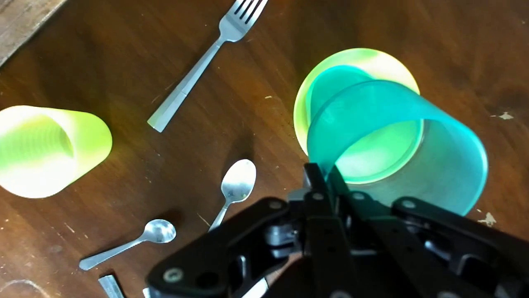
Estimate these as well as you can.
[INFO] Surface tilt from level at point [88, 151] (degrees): 85
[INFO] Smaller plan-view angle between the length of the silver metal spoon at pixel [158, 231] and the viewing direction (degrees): 67
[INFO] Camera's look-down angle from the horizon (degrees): 80
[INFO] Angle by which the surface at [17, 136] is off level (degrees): 79
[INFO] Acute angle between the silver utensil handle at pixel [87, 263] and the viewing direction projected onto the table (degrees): 62
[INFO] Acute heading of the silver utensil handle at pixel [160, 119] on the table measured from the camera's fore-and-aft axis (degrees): 41
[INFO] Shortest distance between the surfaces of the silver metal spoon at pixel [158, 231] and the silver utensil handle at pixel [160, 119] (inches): 3.9
